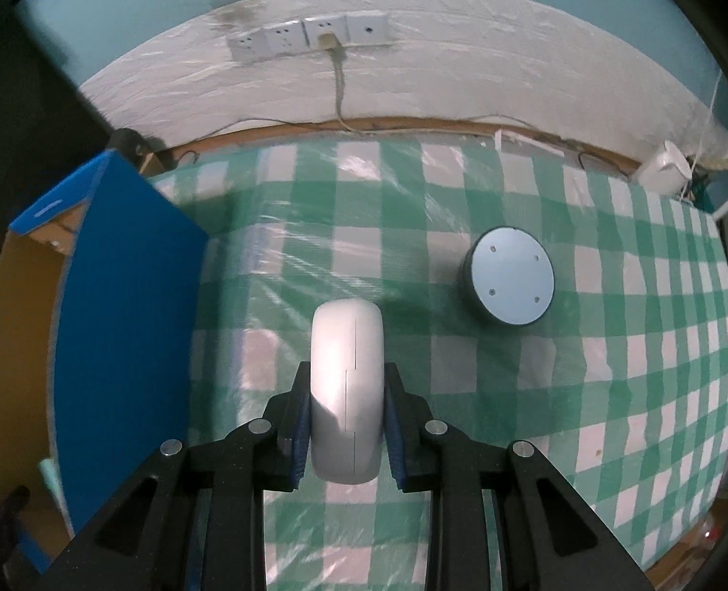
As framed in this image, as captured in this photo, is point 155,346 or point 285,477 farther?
point 155,346

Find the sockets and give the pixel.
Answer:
[306, 36]

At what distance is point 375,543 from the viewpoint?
128 mm

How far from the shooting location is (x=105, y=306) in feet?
0.359

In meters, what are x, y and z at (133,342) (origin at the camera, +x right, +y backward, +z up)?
(-0.135, -0.131, -0.026)

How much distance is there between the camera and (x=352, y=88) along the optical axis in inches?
20.86

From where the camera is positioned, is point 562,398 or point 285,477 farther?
point 562,398

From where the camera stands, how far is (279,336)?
6.71 inches

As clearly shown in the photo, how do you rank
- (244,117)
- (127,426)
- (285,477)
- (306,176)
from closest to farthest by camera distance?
(285,477), (127,426), (306,176), (244,117)

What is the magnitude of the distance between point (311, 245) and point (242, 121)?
0.634 m

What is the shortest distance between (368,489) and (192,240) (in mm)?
200

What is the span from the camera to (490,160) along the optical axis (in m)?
0.191

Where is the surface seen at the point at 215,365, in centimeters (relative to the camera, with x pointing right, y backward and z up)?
(-9.6, -16.9, -4.6)

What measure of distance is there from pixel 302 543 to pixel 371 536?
0.044 m

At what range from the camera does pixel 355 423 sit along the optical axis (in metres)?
0.094

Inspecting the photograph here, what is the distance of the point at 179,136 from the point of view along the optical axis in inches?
23.49

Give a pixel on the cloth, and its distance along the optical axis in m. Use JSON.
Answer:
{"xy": [501, 395], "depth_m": 0.153}

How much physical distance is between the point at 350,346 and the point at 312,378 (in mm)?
19

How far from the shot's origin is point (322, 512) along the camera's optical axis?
137mm
